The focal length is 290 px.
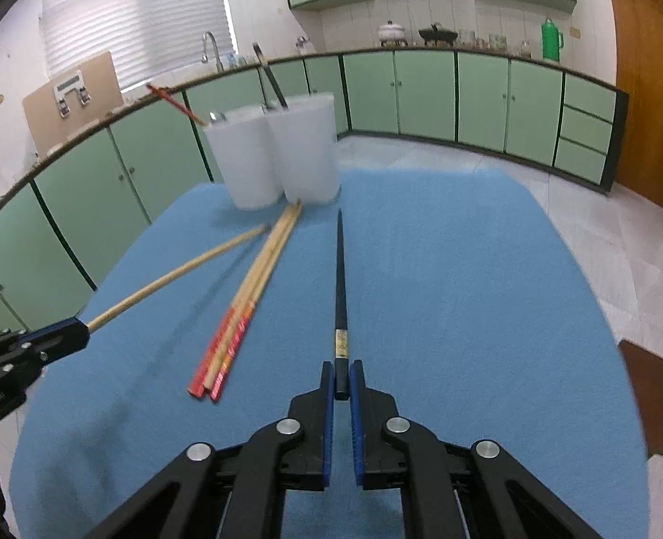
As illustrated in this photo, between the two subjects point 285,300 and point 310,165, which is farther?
point 310,165

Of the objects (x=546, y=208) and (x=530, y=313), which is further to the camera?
(x=546, y=208)

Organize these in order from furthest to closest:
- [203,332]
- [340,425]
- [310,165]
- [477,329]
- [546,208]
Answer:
[546,208] → [310,165] → [203,332] → [477,329] → [340,425]

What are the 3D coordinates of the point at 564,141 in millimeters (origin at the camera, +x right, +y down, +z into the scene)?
(1502, -885, 1302)

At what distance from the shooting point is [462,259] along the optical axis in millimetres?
235

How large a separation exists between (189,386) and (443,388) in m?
0.171

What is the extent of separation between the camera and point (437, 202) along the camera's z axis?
1.029 feet

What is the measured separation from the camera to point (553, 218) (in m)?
1.125

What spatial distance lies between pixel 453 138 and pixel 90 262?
7.947ft

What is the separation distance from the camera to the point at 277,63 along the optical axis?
1.528m

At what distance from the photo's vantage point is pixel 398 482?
0.197 feet

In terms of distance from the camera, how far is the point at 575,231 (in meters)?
1.033

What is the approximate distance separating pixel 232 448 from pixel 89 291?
62.50 inches

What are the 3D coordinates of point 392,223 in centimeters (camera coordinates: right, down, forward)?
(6.2, -4.7, 29.0)

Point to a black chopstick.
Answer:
(340,276)

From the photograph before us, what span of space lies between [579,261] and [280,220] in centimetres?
122.8

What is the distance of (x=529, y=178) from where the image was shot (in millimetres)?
1467

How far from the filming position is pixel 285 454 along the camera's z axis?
6.6 centimetres
